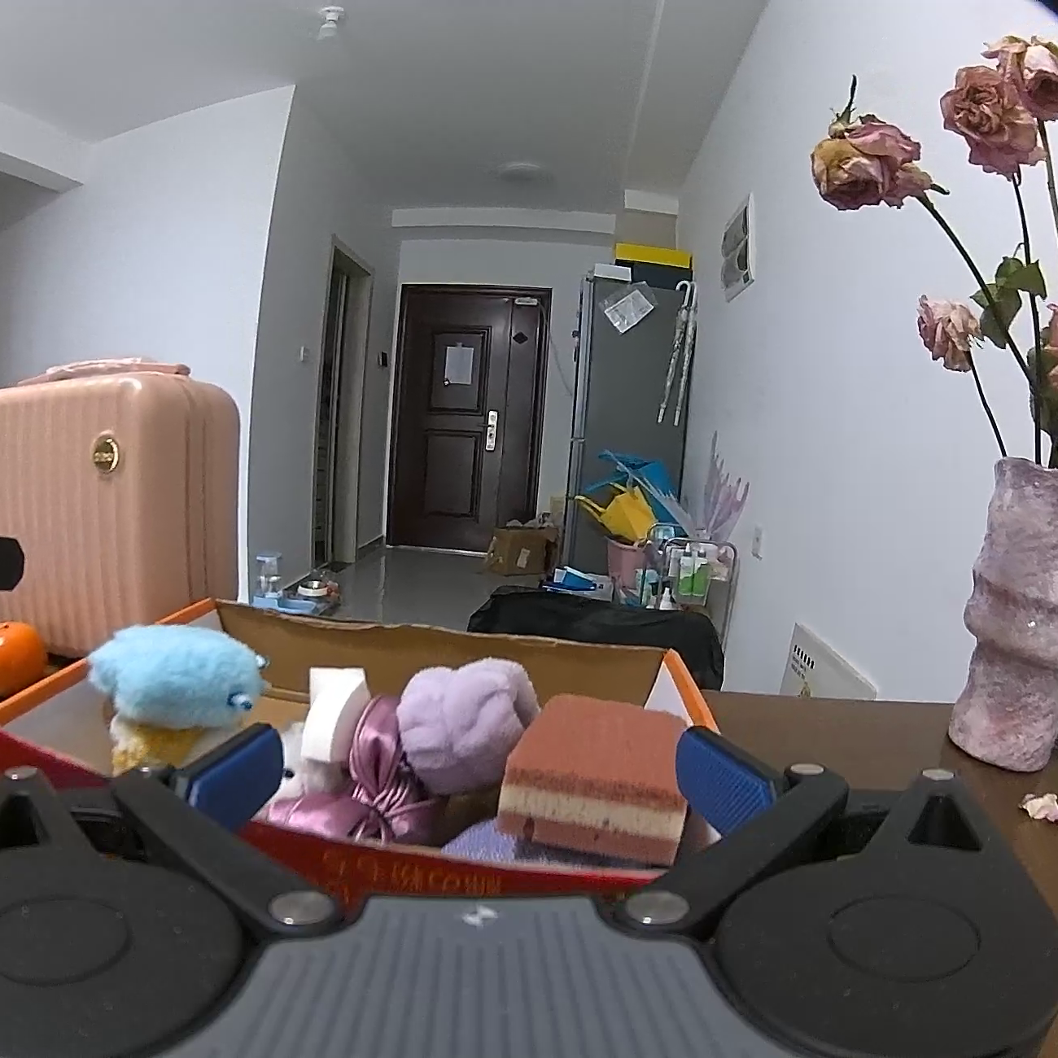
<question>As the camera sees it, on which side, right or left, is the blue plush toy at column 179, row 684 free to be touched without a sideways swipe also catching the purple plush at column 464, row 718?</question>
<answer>left</answer>
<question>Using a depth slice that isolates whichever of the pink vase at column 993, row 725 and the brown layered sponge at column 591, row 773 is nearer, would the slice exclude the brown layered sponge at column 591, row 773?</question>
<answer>no</answer>
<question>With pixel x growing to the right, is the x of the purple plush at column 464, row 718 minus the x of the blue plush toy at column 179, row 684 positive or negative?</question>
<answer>positive</answer>
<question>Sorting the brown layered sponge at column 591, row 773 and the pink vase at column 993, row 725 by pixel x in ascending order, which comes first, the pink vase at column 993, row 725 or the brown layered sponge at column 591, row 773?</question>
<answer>the brown layered sponge</answer>
